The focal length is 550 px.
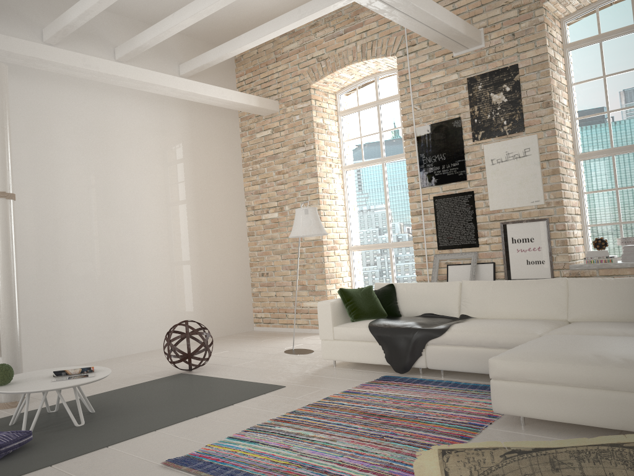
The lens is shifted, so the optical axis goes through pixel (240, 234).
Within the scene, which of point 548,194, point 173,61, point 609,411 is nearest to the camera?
point 609,411

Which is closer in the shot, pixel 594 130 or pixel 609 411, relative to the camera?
pixel 609 411

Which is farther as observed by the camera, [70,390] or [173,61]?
[173,61]

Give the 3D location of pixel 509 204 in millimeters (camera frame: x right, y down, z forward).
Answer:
(3081, -354, 6323)

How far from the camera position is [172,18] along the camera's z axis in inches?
269

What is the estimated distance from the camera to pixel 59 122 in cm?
707

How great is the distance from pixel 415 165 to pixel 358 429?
4481 millimetres

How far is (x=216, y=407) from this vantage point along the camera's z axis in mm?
4318

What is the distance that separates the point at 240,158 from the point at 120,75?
3.11 meters

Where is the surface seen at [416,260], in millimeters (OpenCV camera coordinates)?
(2280, 322, 7174)

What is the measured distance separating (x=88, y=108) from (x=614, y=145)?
21.0 ft

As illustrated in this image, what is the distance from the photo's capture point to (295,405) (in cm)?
425

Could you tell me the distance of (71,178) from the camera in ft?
23.3

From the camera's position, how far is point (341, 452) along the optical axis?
10.3ft

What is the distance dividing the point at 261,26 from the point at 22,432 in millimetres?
5775

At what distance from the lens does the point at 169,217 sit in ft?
26.9

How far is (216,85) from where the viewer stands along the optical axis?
9.12 meters

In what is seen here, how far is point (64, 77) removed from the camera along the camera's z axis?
23.6 ft

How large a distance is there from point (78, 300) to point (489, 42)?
232 inches

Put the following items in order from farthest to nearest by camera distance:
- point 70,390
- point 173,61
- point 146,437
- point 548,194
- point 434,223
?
point 173,61 → point 434,223 → point 548,194 → point 70,390 → point 146,437

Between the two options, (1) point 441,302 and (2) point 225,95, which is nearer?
(1) point 441,302

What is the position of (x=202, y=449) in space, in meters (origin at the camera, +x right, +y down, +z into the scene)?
(-0.24, 1.30, 3.36)

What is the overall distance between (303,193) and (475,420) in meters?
5.30
